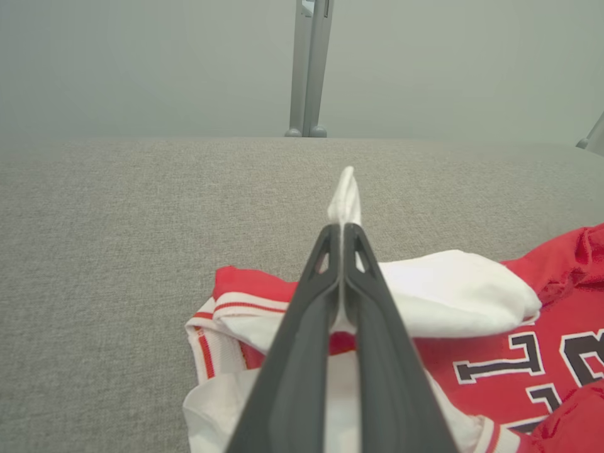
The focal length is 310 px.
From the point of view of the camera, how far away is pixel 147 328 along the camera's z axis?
179 millimetres

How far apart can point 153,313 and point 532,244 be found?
30.5 cm

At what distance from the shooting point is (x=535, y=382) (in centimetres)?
16.8

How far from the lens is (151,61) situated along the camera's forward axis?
56.7cm

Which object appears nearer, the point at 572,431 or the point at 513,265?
the point at 572,431

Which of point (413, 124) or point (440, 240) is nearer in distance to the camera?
point (440, 240)

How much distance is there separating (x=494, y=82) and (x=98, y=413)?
95.2cm

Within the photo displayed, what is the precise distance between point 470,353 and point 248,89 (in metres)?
0.61

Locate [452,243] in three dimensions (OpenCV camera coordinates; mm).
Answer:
(126, 14, 249)

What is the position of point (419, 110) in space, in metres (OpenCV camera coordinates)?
(0.299, -0.297, 0.750)

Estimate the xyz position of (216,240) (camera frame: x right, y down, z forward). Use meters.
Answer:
(-0.062, 0.010, 0.232)

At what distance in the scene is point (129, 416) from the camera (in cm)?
14.8

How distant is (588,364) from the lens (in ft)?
0.58

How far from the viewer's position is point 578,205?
324 mm

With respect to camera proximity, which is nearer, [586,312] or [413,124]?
[586,312]

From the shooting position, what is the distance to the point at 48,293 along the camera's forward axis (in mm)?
190

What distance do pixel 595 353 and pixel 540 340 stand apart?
0.139ft

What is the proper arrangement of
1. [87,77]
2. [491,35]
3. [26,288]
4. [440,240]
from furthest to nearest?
[491,35], [87,77], [440,240], [26,288]

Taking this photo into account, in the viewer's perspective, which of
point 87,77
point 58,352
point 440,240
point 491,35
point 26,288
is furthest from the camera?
point 491,35

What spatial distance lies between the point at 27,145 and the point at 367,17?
59.6 centimetres

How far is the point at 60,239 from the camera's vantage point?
0.731 feet

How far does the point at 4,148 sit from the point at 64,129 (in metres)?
0.35

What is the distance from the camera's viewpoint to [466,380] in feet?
0.55
